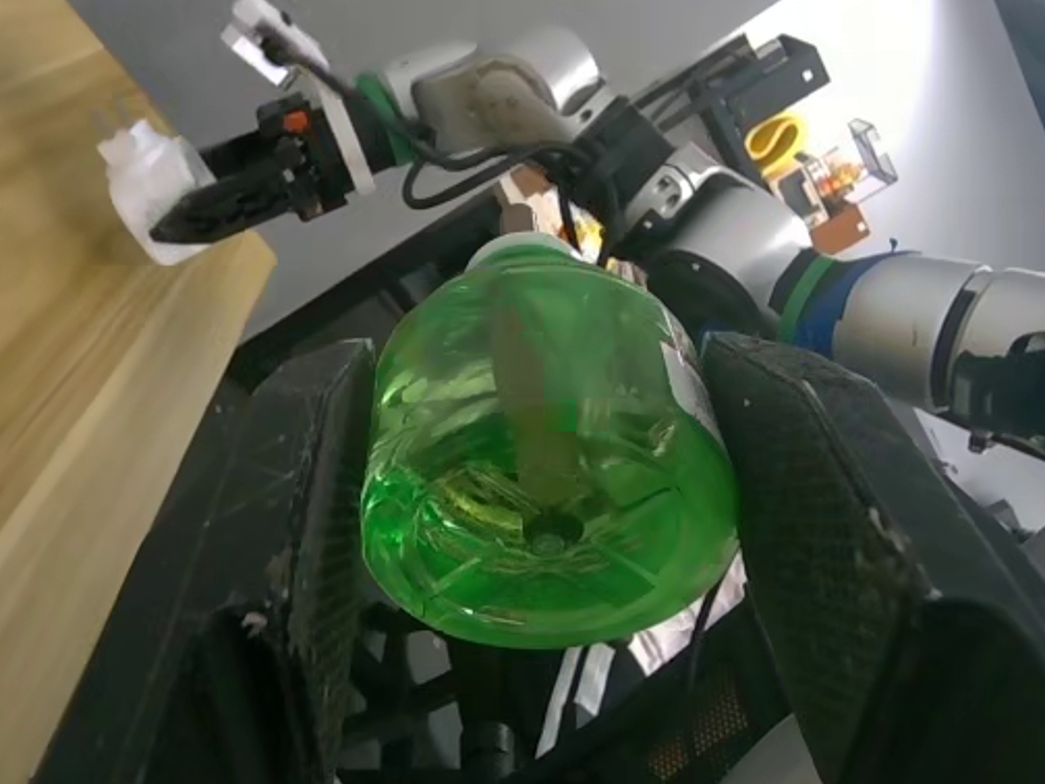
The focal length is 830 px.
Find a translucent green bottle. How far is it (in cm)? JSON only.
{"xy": [548, 496], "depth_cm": 8.8}
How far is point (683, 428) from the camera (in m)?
0.082
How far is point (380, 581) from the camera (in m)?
0.098
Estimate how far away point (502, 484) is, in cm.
8.8
